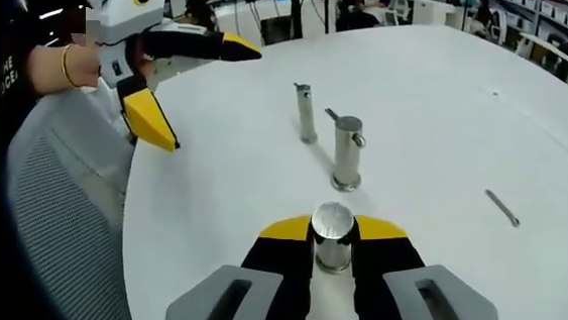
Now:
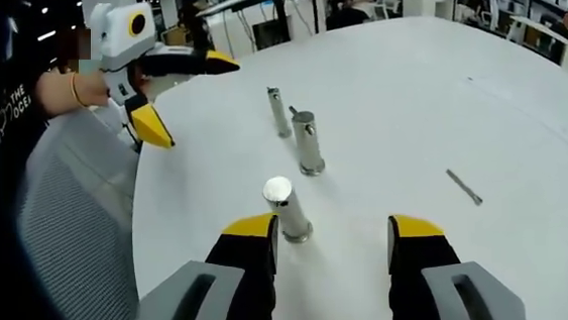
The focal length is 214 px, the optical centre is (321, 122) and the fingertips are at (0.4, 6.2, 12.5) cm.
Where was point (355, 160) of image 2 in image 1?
[393, 174]
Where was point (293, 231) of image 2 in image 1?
[330, 261]
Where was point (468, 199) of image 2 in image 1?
[506, 220]
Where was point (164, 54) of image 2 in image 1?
[173, 31]
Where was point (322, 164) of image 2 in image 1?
[358, 178]
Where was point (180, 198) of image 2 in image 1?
[183, 205]
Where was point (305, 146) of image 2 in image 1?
[345, 158]
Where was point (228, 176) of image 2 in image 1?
[242, 184]
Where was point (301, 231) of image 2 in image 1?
[339, 263]
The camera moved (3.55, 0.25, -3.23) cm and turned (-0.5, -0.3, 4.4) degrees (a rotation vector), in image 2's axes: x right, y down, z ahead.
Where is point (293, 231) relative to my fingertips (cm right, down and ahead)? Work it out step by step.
Same point in image 1: (330, 261)
Lens distortion: too large to triangulate
Depth by eye ≈ 14.7 cm
Right of the camera ≈ -2.2 cm
Down from the camera ≈ 8.3 cm
Offset = (right, down, depth) − fingertips = (-2.2, 8.3, 14.7) − (0.4, 6.2, 12.5) = (-2.6, 2.1, 2.2) cm
Would the fingertips close on that exact spot? no
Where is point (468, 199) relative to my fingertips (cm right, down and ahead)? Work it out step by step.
Same point in image 1: (506, 220)
Lens distortion: too large to triangulate
Depth by eye ≈ 16.0 cm
Right of the camera ≈ 13.9 cm
Down from the camera ≈ 7.3 cm
Offset = (right, down, depth) − fingertips = (13.9, 7.3, 16.0) − (0.4, 6.2, 12.5) = (13.5, 1.1, 3.5) cm
Would the fingertips close on that exact spot? no
